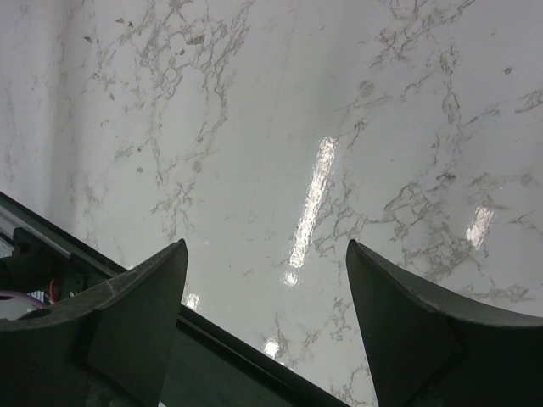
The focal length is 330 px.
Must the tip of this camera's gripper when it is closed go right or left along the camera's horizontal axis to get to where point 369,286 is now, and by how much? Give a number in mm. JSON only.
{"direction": "right", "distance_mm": 37}

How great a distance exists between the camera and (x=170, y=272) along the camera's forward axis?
0.408 feet

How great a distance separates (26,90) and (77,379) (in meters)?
0.61

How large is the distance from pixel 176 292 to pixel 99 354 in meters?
0.06

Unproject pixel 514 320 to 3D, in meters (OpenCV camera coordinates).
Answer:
(0.049, 0.023, 0.066)

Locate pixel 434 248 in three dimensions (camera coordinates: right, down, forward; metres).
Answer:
(0.131, 0.035, 0.262)

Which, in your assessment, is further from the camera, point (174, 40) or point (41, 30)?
point (41, 30)

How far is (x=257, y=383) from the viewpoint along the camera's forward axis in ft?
1.18

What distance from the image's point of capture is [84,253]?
1.612 feet

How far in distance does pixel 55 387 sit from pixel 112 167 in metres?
0.42

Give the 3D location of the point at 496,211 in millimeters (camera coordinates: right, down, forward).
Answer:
(165, 5, 239)

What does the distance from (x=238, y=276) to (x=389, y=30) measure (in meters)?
0.27

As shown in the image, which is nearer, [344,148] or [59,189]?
[344,148]

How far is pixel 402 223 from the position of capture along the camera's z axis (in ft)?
0.89

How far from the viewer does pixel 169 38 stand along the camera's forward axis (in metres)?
0.37

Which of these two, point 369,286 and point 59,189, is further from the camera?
point 59,189

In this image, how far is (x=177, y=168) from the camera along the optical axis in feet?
1.26

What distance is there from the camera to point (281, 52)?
0.31 meters

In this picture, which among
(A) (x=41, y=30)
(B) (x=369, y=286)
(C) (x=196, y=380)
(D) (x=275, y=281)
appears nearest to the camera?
(B) (x=369, y=286)

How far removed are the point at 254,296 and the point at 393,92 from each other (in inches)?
9.26

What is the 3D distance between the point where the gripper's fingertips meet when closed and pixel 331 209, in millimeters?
162

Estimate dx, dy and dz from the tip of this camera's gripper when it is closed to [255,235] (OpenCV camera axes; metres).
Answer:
(-0.013, 0.011, 0.193)

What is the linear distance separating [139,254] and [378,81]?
347 mm

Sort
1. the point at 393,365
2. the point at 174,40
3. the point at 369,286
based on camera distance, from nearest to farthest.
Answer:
the point at 393,365 → the point at 369,286 → the point at 174,40

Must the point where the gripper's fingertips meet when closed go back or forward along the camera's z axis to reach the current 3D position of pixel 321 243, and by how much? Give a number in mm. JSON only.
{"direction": "forward", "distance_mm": 159}

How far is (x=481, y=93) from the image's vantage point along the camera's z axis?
0.24m

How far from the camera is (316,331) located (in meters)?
0.32
